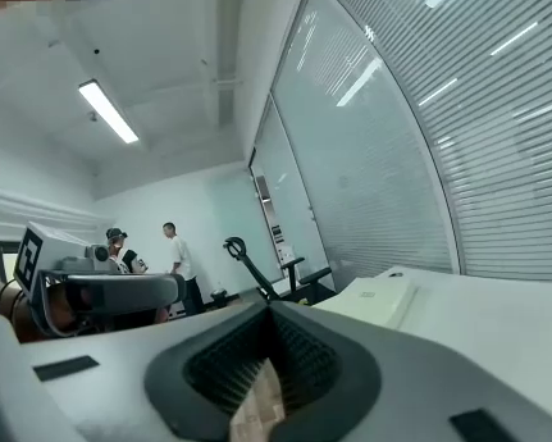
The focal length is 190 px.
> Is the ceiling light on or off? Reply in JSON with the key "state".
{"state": "on"}
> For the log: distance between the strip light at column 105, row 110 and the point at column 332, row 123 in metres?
2.26 metres
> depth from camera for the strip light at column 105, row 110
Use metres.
1.45 metres
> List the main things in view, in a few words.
Two people, ceiling light, glass partition, office chair, white tabletop
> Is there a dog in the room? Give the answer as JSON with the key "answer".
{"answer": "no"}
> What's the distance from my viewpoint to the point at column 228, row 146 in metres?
3.51 metres
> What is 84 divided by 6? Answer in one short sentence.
84 divided by 6 is 14.
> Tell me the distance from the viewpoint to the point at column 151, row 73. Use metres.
1.81 metres
